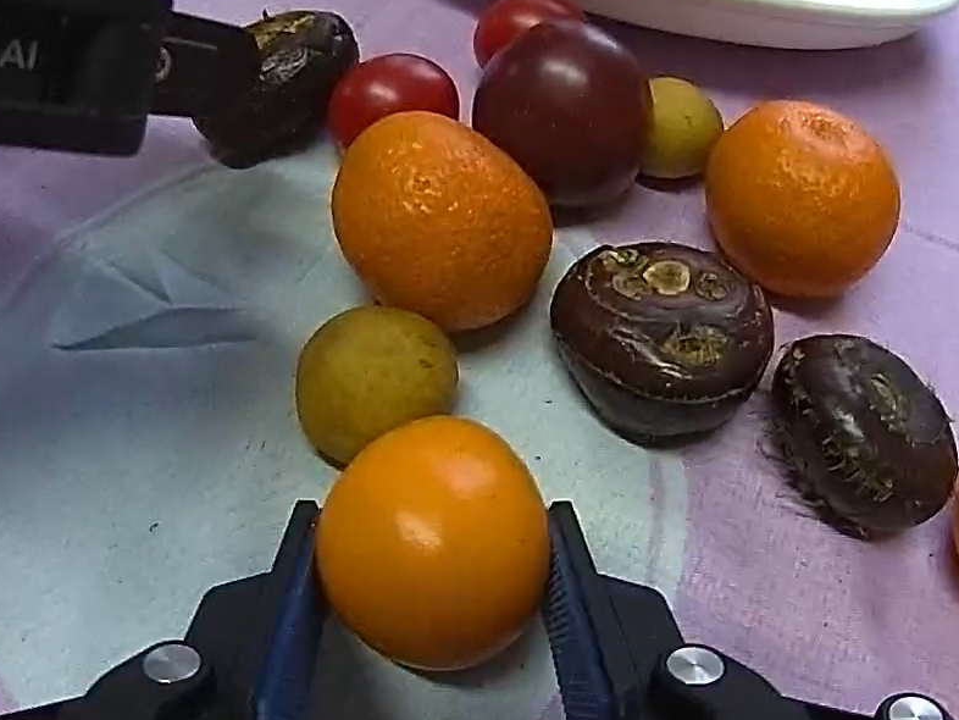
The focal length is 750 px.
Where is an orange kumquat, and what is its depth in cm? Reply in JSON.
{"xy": [432, 538], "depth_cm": 9.7}
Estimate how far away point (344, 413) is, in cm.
12.5
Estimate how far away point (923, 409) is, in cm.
12.0
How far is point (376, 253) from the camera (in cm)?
13.3
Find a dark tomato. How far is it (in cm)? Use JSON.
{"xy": [561, 111], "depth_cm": 15.1}
